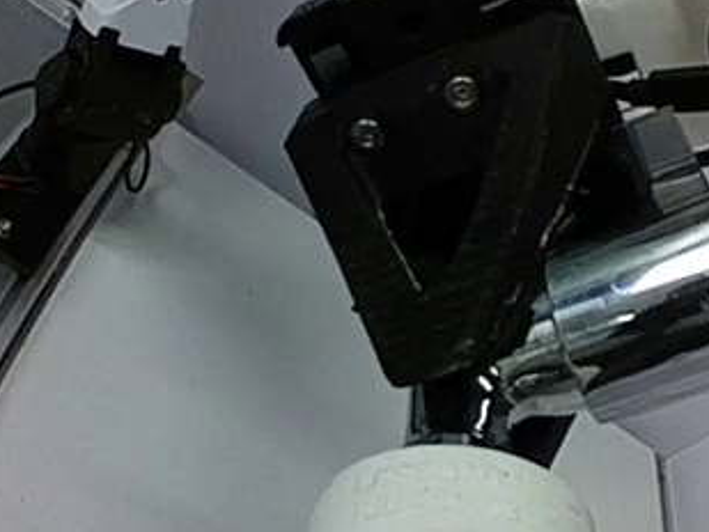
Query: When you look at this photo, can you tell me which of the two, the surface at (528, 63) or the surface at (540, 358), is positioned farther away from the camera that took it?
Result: The surface at (528, 63)
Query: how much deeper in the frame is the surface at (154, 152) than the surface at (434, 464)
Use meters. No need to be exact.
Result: 0.61 metres
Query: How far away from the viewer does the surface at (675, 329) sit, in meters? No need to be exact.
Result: 0.10 metres
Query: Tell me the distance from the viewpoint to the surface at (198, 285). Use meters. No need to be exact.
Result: 0.63 metres
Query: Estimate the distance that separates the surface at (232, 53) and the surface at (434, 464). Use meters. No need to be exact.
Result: 0.67 metres
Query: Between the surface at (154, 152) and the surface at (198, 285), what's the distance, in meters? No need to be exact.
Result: 0.14 metres
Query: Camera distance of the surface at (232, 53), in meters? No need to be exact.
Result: 0.70 metres
